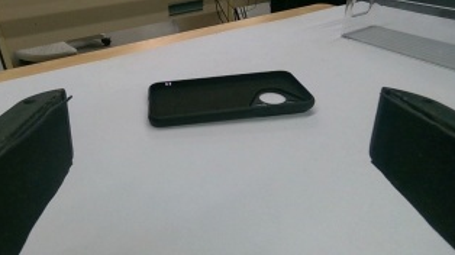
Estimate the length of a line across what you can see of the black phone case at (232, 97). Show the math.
Physical size ≈ 16.7 cm
Opposite edges: (150, 105), (305, 90)
Apparent size = √((305 - 150)² + (105 - 90)²) = 156 px
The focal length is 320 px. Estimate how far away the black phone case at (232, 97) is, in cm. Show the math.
Distance = focal length × physical size / apparent size = 320 × 16.7 / 156 = 34.3 cm
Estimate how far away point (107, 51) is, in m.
0.542
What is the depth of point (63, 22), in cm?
141.1
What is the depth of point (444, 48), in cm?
38.9
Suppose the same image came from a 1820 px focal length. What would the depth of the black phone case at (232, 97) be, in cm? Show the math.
Distance = focal length × physical size / apparent size = 1820 × 16.7 / 156 = 194.8 cm
